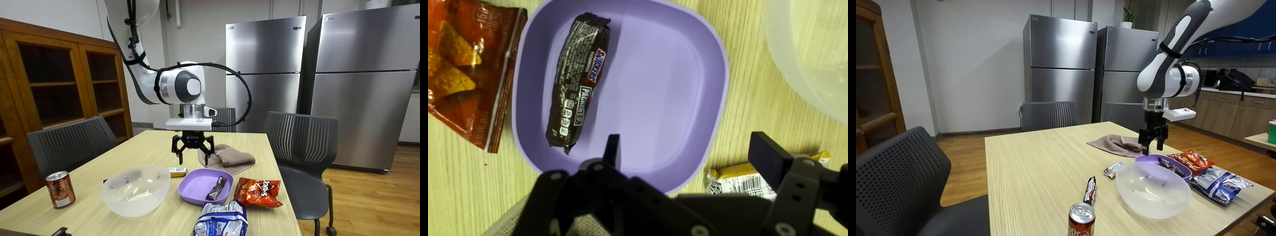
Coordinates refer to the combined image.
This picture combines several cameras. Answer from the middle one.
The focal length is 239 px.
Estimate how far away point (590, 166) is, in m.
0.11
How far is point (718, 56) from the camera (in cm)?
21.2
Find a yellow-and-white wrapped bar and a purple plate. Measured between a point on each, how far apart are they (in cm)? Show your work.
Yellow-and-white wrapped bar: at (743, 178), depth ≈ 24.0 cm
Purple plate: at (644, 91), depth ≈ 24.0 cm
Offset in the image plane ≈ 13.2 cm
Depth offset = 24.0 - 24.0 = 0.0 cm
Distance = sqrt(offset in the image plane^2 + depth offset^2) = sqrt(13.2^2 + 0.0^2) = 13.2 cm
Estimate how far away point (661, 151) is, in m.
0.26
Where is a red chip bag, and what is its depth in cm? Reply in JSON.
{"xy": [464, 66], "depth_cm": 20.1}
